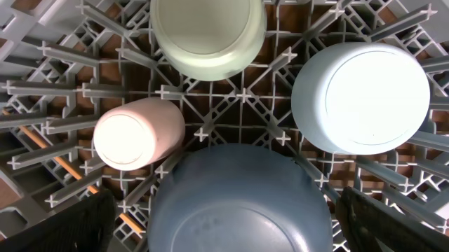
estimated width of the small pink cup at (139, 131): 58 mm
